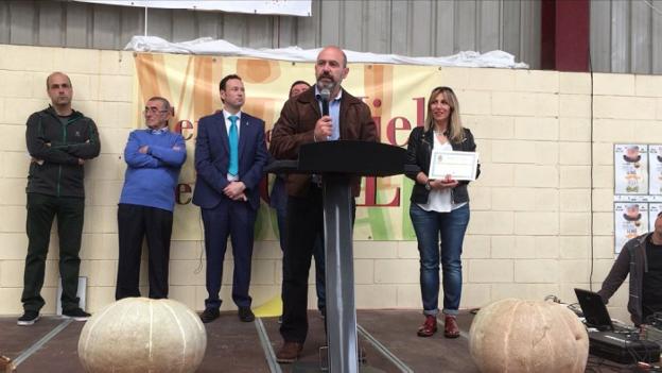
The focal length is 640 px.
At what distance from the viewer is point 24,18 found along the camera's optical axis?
534 cm

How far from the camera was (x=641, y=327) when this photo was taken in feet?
12.7

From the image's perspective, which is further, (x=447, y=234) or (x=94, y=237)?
(x=94, y=237)

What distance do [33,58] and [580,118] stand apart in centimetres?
463

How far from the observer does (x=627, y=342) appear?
3.55m

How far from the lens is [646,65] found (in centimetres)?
608

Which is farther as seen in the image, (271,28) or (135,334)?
(271,28)

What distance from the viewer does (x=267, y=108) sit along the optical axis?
528 cm

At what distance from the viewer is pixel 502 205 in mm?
5566

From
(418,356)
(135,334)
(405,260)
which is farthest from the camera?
(405,260)

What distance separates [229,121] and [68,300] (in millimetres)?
1799

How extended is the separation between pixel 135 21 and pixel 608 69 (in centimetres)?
434

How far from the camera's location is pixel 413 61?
554 centimetres

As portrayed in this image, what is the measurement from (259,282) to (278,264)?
0.70 feet

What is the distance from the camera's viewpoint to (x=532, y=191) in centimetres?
561

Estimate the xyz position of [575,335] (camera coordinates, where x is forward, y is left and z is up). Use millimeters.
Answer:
(3164, -1215, -738)

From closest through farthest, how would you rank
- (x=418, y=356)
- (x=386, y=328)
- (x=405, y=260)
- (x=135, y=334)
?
(x=135, y=334)
(x=418, y=356)
(x=386, y=328)
(x=405, y=260)

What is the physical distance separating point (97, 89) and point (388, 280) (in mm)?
2847

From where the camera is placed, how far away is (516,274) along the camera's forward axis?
18.2 feet

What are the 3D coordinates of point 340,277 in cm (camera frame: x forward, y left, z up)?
(260, -4, -37)

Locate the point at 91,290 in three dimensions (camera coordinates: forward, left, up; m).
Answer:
(5.02, 1.88, -0.82)

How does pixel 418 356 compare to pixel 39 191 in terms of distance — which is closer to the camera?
pixel 418 356

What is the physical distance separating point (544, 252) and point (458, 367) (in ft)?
7.98
